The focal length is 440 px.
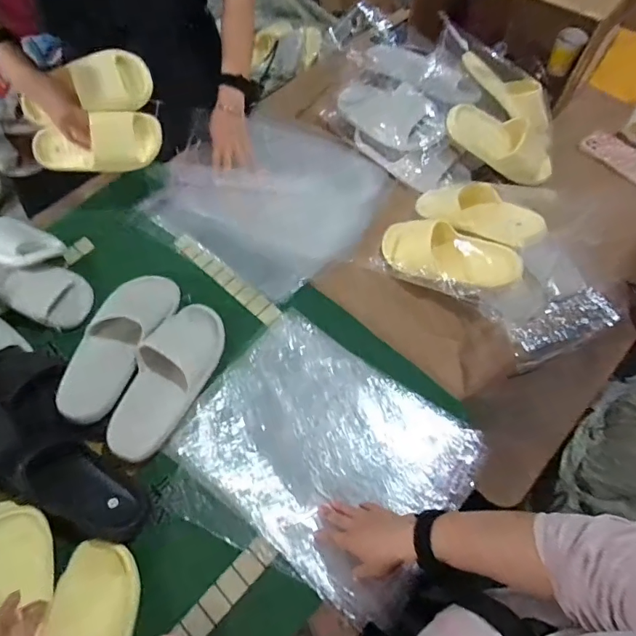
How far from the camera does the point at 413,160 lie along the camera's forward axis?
2.792 feet

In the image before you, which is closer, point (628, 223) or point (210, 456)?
point (210, 456)

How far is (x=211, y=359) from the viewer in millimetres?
729

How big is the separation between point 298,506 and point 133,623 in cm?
25.5

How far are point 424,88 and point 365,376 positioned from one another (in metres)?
0.569

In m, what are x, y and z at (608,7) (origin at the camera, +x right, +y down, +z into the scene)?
(0.548, -0.585, 0.825)

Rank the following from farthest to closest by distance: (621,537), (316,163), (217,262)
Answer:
(316,163)
(217,262)
(621,537)

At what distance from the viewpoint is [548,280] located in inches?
29.86

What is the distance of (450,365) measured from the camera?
0.760m

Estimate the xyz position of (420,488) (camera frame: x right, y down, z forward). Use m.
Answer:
(0.150, 0.249, 0.637)

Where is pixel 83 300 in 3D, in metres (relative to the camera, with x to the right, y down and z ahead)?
(-0.423, -0.032, 0.791)

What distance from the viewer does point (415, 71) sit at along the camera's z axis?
88.7 centimetres

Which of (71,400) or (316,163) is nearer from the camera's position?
(71,400)

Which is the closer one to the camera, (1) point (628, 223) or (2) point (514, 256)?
(2) point (514, 256)

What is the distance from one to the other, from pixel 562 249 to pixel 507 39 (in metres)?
0.597

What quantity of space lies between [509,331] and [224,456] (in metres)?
0.516

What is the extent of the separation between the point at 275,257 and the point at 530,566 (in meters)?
0.636

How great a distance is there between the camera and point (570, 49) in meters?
0.912

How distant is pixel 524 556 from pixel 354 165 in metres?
0.786

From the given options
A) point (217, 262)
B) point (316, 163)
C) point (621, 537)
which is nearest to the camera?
point (621, 537)

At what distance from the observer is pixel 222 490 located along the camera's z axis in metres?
0.634

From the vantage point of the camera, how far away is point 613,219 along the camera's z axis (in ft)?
2.860

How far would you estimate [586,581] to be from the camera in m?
0.318
